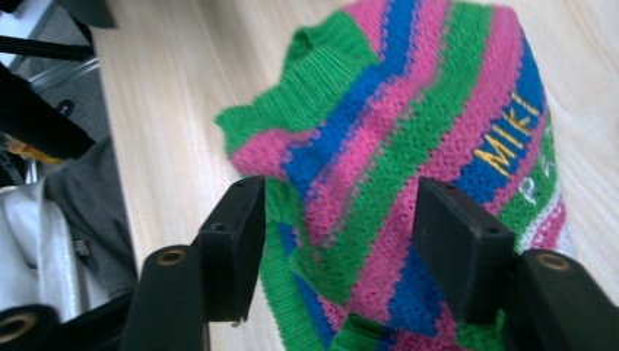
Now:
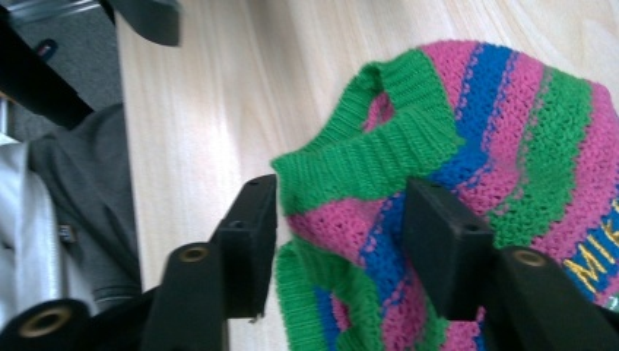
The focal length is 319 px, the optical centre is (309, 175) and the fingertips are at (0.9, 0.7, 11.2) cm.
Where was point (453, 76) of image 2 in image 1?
[372, 26]
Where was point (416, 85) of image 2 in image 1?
[342, 40]
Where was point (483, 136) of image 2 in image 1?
[405, 70]
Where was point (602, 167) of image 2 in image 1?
[501, 68]
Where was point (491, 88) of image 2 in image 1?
[404, 27]
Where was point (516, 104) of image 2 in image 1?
[427, 36]
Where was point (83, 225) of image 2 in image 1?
[97, 240]
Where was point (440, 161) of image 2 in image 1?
[347, 82]
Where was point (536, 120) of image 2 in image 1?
[446, 45]
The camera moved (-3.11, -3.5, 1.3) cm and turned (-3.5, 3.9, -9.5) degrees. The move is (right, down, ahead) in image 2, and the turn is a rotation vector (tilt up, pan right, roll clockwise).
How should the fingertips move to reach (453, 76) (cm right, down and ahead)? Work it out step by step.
Match in image 1: (372, 26)
Lens distortion: small
Without the rotation = (372, 26) rotated by (3.5, -3.9, 9.5) degrees = (377, 15)
Disparity in x = 377 − 453 = -76 px
Pixels from centre = 377 − 309 = 68 px
Depth = (focal length × move right − pixels from centre × move ahead) / disparity = (319 × (-3.11) − 68 × 1.3) / (-76) = (-992.09 − 88.4) / (-76) = -1080.49 / (-76) = 14.2 cm
Right of the camera = (x − centre x) × depth / focal length = (453 − 309) × 14.2 / 319 = 6.4 cm
Down from the camera = (y − centre y) × depth / focal length = (76 − 175) × 14.2 / 319 = -4.4 cm
Offset = (right, down, depth) − fingertips = (6.4, -4.4, 14.2) − (0.9, 0.7, 11.2) = (5.5, -5.1, 3.0) cm
Is that point where the fingertips would close? no
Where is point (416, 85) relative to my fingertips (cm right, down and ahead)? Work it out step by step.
Match in image 1: (342, 40)
Lens distortion: small
Without the rotation = (342, 40) rotated by (3.5, -3.9, 9.5) degrees = (345, 23)
Disparity in x = 345 − 416 = -71 px
Pixels from centre = 345 − 309 = 36 px
Depth = (focal length × move right − pixels from centre × move ahead) / disparity = (319 × (-3.11) − 36 × 1.3) / (-71) = (-992.09 − 46.8) / (-71) = -1038.89 / (-71) = 14.6 cm
Right of the camera = (x − centre x) × depth / focal length = (416 − 309) × 14.6 / 319 = 4.9 cm
Down from the camera = (y − centre y) × depth / focal length = (85 − 175) × 14.6 / 319 = -4.1 cm
Offset = (right, down, depth) − fingertips = (4.9, -4.1, 14.6) − (0.9, 0.7, 11.2) = (4.0, -4.8, 3.4) cm
Is that point where the fingertips would close? no
